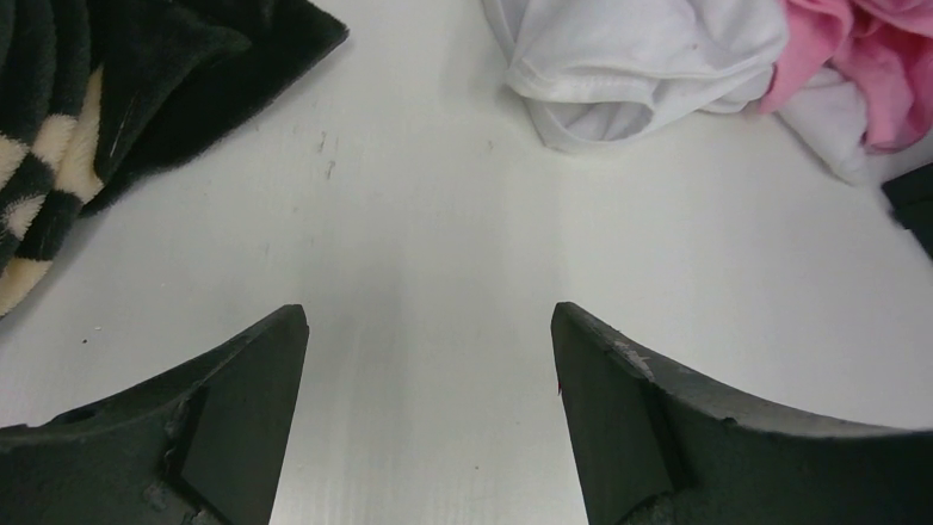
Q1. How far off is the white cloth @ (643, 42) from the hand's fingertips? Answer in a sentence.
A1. From the fingertips, the distance to the white cloth @ (643, 42) comes to 18.8 centimetres.

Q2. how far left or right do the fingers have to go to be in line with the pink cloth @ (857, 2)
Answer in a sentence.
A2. Taken left-right from the claw, the pink cloth @ (857, 2) is located 26.2 centimetres to the right.

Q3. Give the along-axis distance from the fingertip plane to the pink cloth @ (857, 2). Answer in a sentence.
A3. The forward distance from the fingertips along the gripper's pointing direction to the pink cloth @ (857, 2) is 23.3 centimetres.

